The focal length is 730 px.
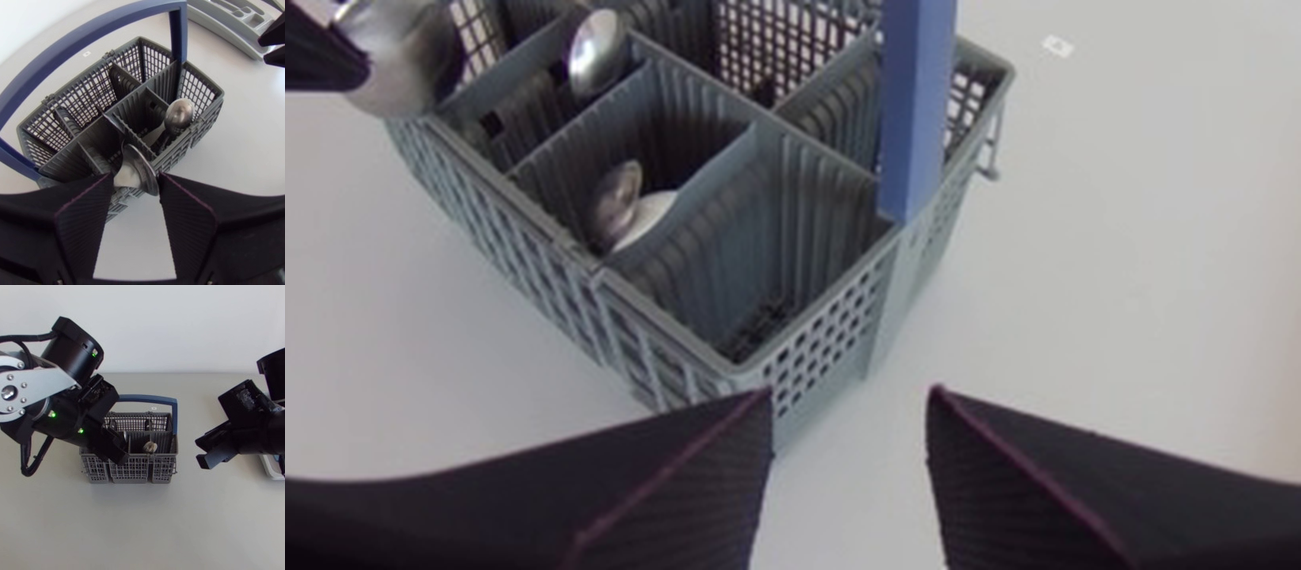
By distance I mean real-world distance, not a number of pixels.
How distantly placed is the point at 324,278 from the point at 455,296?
0.283ft

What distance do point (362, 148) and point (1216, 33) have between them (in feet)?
1.90

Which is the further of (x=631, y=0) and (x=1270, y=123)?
(x=1270, y=123)

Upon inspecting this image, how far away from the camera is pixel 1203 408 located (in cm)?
29.6

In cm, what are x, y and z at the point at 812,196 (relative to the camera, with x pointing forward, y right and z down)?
(23.8, 0.6, -2.9)

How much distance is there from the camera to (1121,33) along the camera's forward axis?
433 millimetres

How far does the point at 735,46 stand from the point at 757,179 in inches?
3.98

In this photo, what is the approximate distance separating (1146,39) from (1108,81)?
65mm

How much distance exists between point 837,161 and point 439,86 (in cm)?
12.6

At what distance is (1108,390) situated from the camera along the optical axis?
303 mm

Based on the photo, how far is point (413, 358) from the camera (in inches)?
12.13

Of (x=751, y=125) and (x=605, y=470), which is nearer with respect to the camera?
(x=605, y=470)

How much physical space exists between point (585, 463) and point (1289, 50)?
0.57 metres

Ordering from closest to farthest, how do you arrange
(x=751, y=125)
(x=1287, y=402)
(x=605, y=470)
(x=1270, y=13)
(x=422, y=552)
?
(x=422, y=552), (x=605, y=470), (x=751, y=125), (x=1287, y=402), (x=1270, y=13)

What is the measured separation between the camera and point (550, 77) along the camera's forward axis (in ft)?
0.90

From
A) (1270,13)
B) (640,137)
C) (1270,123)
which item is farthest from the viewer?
(1270,13)

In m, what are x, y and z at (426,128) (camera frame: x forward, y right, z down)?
(0.235, -0.134, -0.053)

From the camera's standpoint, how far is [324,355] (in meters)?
0.31

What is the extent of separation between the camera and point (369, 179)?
0.36 metres

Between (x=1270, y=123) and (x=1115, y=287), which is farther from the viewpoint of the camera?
(x=1270, y=123)

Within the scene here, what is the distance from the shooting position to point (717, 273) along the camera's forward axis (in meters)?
0.25

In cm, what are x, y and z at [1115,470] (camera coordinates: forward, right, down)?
(6.2, 3.0, 1.8)

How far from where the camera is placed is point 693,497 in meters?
0.08
